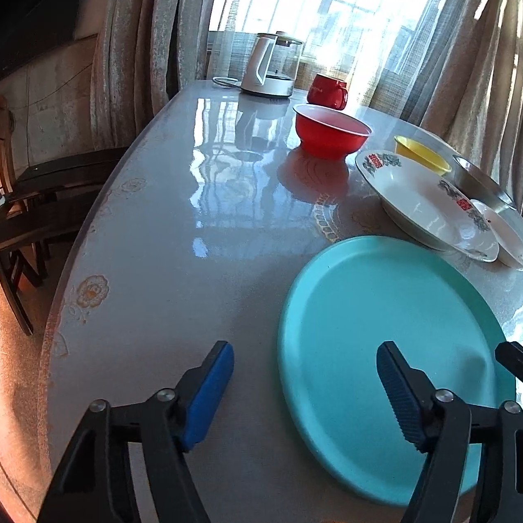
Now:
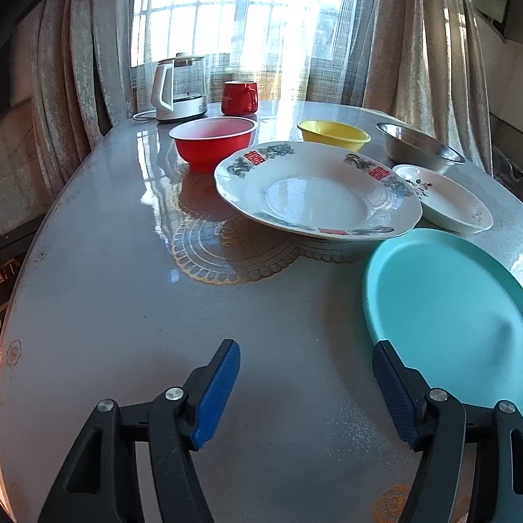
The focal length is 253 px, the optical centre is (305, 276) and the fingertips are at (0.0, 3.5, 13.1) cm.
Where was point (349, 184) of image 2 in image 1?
[440, 207]
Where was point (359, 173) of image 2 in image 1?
[449, 199]
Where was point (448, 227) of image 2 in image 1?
[503, 261]
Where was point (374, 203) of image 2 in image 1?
[463, 230]
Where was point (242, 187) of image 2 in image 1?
[374, 185]
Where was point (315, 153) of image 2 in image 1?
[416, 171]
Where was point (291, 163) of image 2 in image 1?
[398, 175]
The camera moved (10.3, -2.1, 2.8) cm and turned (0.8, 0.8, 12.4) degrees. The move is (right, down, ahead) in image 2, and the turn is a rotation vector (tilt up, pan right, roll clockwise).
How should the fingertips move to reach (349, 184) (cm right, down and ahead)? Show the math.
In image 1: (440, 207)
Lens distortion: too large to triangulate
Estimated depth ≈ 27.0 cm
Right of the camera ≈ 5.0 cm
Down from the camera ≈ -10.4 cm
From the fingertips = (right, down, depth) - fingertips = (5.0, -10.4, 27.0) - (0.0, 3.5, 13.1) = (5.0, -13.9, 13.9) cm
Between the fingers? no
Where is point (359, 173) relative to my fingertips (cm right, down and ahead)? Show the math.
In image 1: (449, 199)
Lens distortion: too large to triangulate
Estimated depth ≈ 26.8 cm
Right of the camera ≈ 6.3 cm
Down from the camera ≈ -11.9 cm
From the fingertips = (right, down, depth) - fingertips = (6.3, -11.9, 26.8) - (0.0, 3.5, 13.1) = (6.3, -15.4, 13.7) cm
Between the fingers? no
